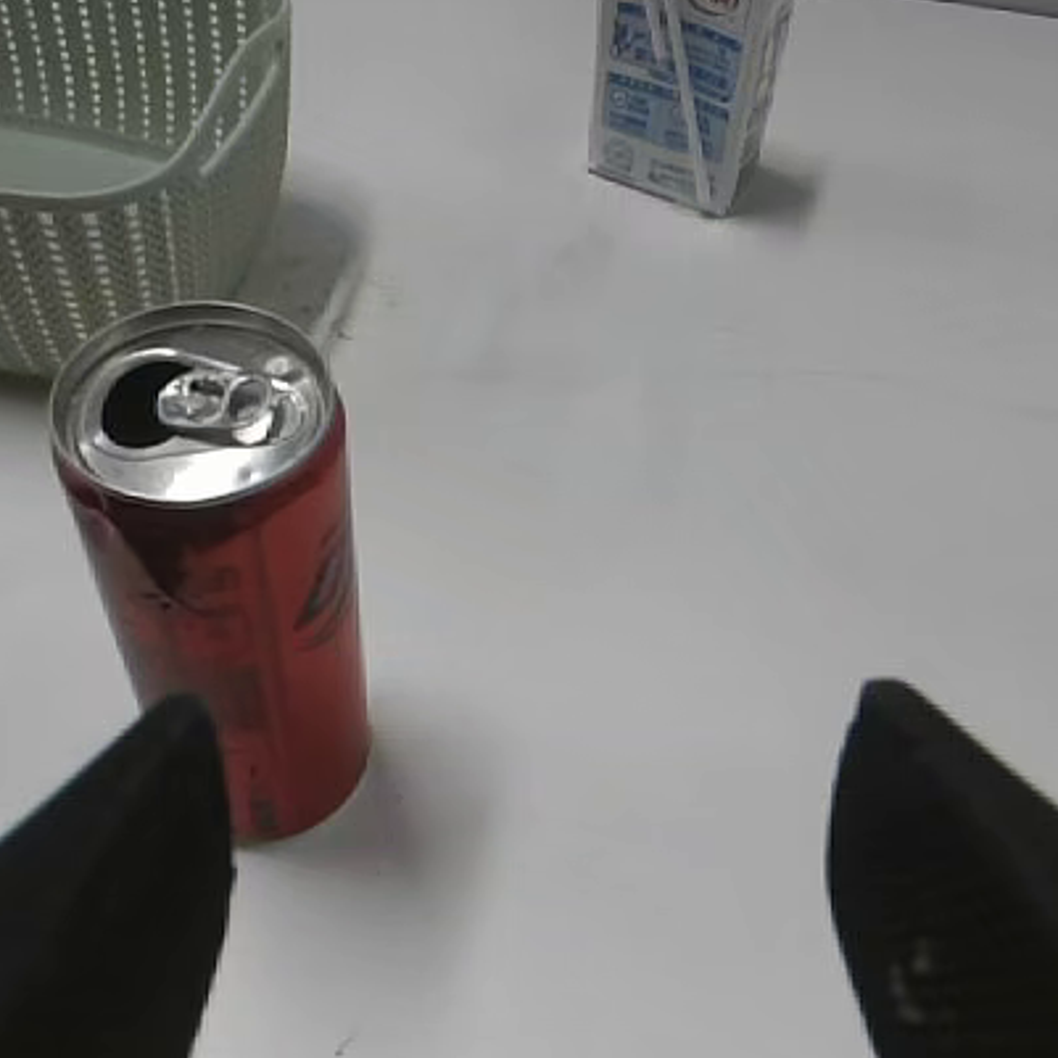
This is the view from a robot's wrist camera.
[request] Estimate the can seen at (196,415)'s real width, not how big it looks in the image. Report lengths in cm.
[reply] 5.1 cm
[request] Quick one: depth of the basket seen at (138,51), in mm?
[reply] 494 mm
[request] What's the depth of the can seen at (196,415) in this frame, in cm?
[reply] 24.4 cm
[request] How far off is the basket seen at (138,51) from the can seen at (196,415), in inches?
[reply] 12.2 in
